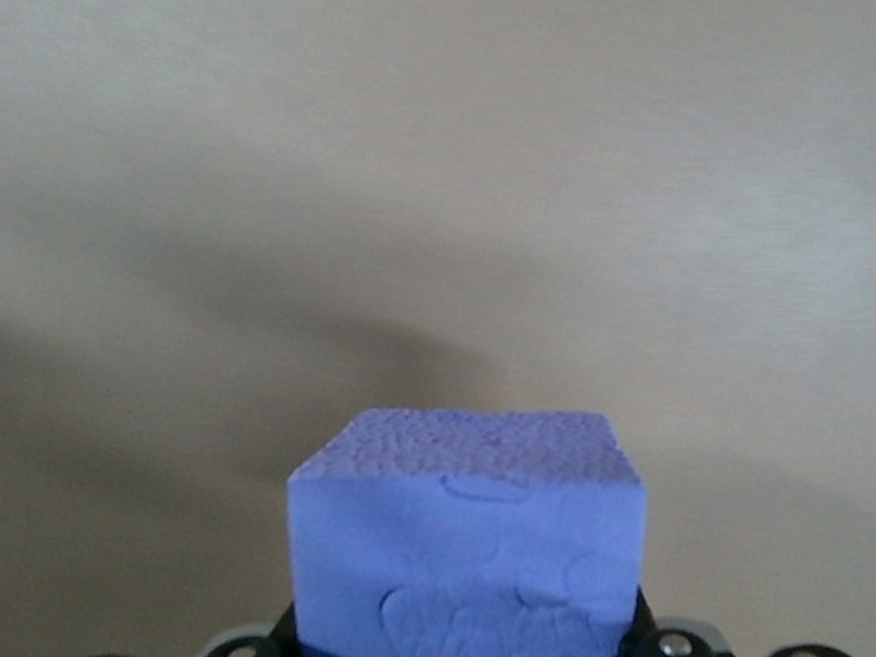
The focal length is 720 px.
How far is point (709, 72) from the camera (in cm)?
25.6
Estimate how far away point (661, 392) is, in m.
0.269
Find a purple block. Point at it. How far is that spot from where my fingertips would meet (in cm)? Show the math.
Where the fingertips would meet: at (476, 575), depth ≈ 16.4 cm
Purple block: at (468, 543), depth ≈ 11.3 cm
Forward = object depth - fingertip depth = 11.3 - 16.4 = -5.1 cm
Right of the fingertips ≈ 0.2 cm
Down from the fingertips ≈ -2.4 cm
Straight-line distance = sqrt(forward^2 + right^2 + down^2) = sqrt((-5.1)^2 + 0.2^2 + (-2.4)^2) = 5.6 cm
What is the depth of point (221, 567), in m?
0.281
